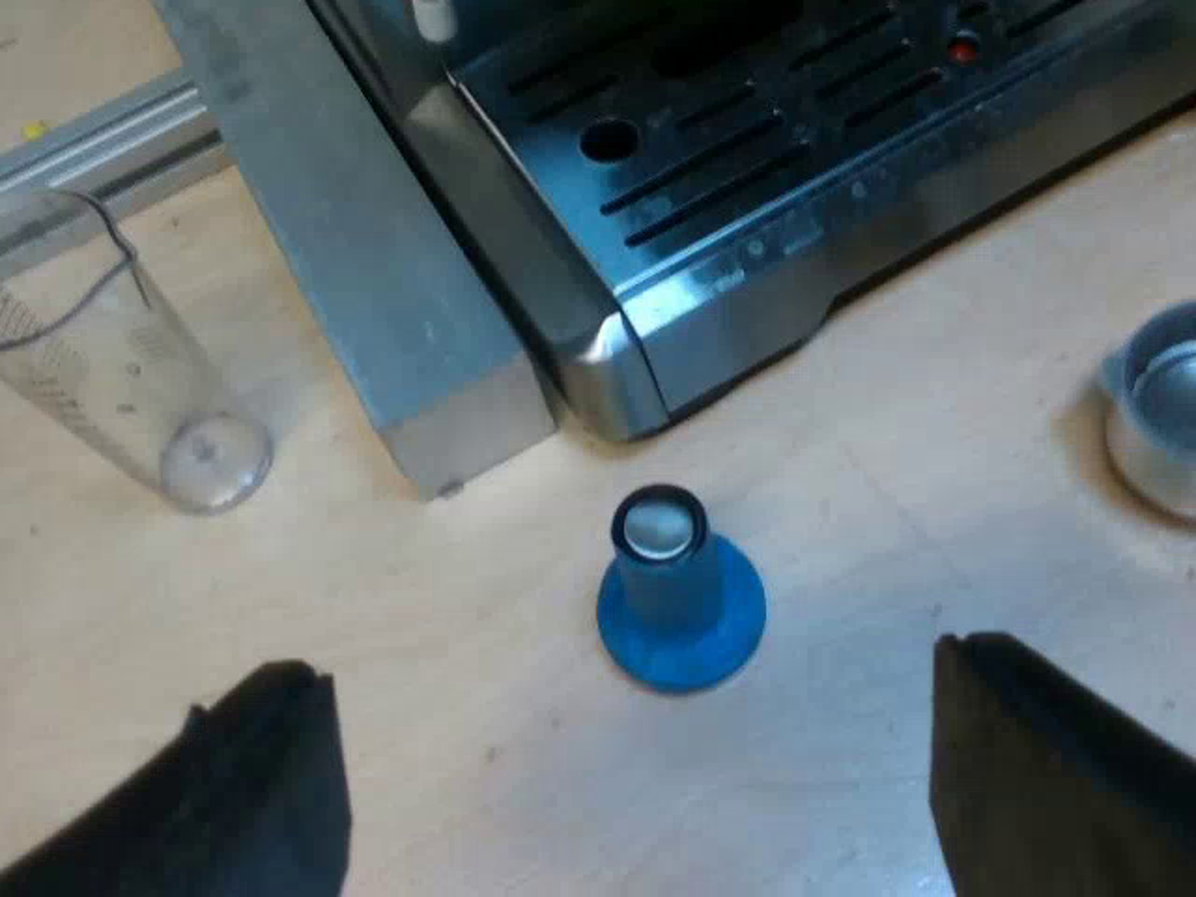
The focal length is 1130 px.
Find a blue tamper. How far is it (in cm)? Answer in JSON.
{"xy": [677, 598], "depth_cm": 30.0}
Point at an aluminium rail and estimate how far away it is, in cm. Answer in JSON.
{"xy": [103, 141], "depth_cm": 43.7}
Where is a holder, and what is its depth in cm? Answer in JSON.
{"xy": [1165, 408], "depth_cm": 34.3}
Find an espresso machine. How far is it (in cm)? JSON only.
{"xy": [542, 281], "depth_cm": 34.8}
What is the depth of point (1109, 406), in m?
0.360
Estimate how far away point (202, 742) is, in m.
0.095
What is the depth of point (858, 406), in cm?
37.2
